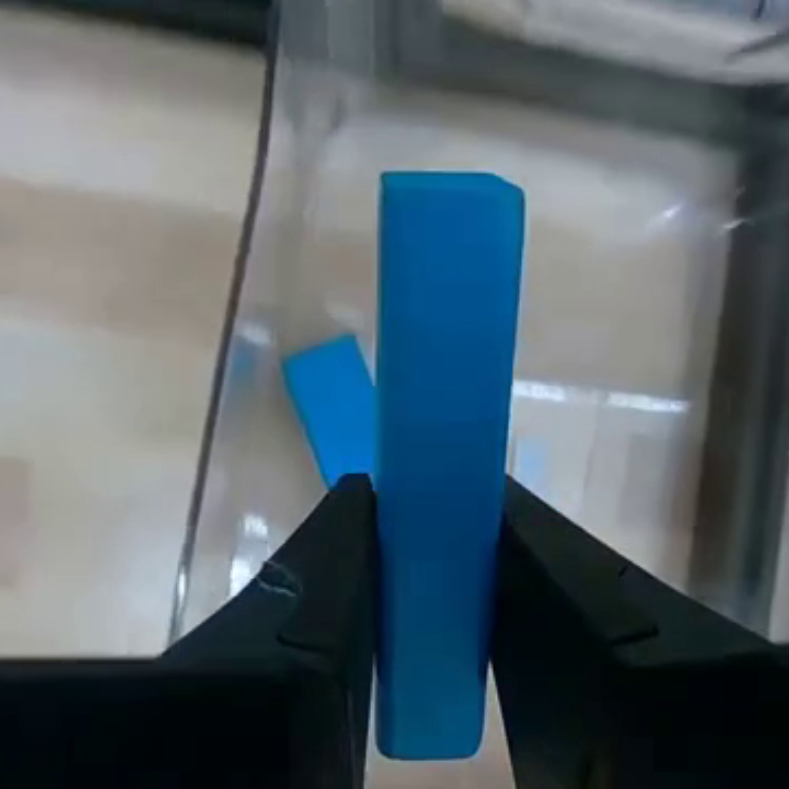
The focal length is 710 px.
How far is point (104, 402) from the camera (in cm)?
23.0
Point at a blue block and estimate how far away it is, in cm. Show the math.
Position in the image: (443, 441)
Edge pixels: (378, 465), (505, 467)
Span in the image = sqrt((505 - 378)^2 + (467 - 465)^2) = 127 px
Physical span: about 1.4 cm
Depth = focal length * physical span / span in the image = 710 * 1.4 / 127 = 7.8 cm
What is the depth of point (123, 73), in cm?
23.0
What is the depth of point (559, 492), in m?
0.247
